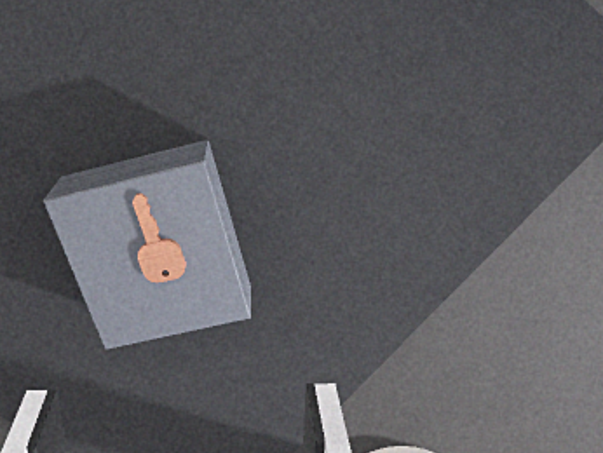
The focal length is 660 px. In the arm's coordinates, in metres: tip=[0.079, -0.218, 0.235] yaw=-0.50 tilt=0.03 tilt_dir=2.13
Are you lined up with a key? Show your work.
Key: at (155, 248)
Going straight down, the gripper lands at: (216, 163)
Gap right in the image: about -0.031 m
Gap up in the image: about -0.032 m
Image right, in the arm's axes = (cos(yaw), sin(yaw)) = (cos(-0.50), sin(-0.50)) = (0.878, -0.479)
Image up, in the arm's axes = (-sin(yaw), cos(yaw)) = (0.479, 0.878)
Move = gap right * image right + gap up * image up = -0.031 * (0.878, -0.479) + (-0.032) * (0.479, 0.878) = (-0.043, -0.013) m
Goal = tip + move = (0.079, -0.218) + (-0.043, -0.013) = (0.036, -0.231) m
Distance to move = sqrt((-0.043)^2 + (-0.013)^2) = 0.045 m
Lined up (within 0.02 m)? 0.045 >= 0.02, so no
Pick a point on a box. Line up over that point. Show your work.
Box: at (117, 239)
Going straight down, the gripper lands at: (216, 163)
Gap right in the image: about -0.050 m
Gap up in the image: about -0.029 m
Image right, in the arm's axes = (cos(yaw), sin(yaw)) = (cos(-0.50), sin(-0.50)) = (0.878, -0.479)
Image up, in the arm's axes = (-sin(yaw), cos(yaw)) = (0.479, 0.878)
Move = gap right * image right + gap up * image up = -0.050 * (0.878, -0.479) + (-0.029) * (0.479, 0.878) = (-0.058, -0.002) m
Goal = tip + move = (0.079, -0.218) + (-0.058, -0.002) = (0.021, -0.220) m
Distance to move = sqrt((-0.058)^2 + (-0.002)^2) = 0.058 m
Lined up before the move (within 0.02 m)? 0.058 >= 0.02, so no
